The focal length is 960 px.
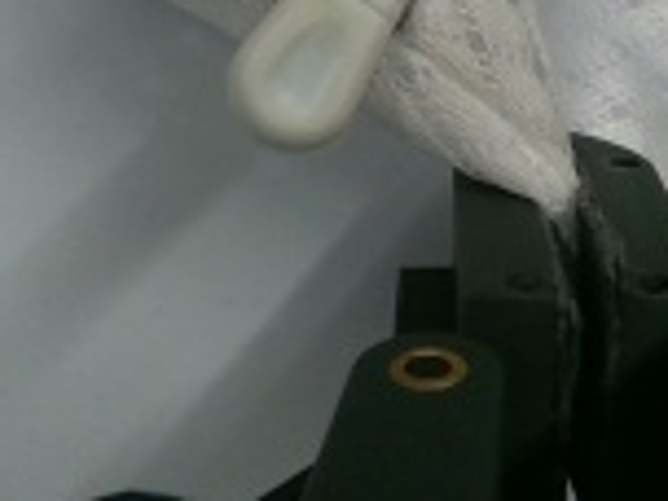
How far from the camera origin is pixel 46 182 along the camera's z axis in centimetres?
12.8

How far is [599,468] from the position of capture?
0.076m

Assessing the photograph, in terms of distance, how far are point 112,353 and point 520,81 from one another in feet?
0.201

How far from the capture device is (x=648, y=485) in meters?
0.076

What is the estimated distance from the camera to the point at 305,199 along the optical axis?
12.9cm

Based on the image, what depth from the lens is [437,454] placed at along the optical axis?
6.2 centimetres

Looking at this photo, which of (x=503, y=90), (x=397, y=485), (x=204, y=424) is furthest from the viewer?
(x=204, y=424)

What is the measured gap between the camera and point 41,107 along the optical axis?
131mm

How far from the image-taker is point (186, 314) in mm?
123

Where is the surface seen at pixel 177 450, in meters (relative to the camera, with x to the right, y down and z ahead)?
(-0.018, 0.023, 0.118)

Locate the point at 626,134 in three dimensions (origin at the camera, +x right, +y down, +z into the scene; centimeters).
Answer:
(4.0, -1.6, 12.5)

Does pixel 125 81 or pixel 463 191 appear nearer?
pixel 463 191

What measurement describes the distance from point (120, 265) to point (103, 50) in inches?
1.22

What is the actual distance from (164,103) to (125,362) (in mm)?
35

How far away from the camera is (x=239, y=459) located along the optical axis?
4.65 inches

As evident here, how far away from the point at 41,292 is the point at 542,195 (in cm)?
6.6

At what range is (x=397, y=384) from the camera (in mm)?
70

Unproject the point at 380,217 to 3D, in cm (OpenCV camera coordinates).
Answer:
(0.6, -0.4, 12.2)

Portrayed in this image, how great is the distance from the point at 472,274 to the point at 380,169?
0.153 ft

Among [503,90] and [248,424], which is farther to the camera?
[248,424]

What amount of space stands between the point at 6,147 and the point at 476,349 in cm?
8.0

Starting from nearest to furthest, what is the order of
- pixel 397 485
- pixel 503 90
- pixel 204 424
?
pixel 397 485
pixel 503 90
pixel 204 424

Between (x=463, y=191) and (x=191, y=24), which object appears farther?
(x=191, y=24)
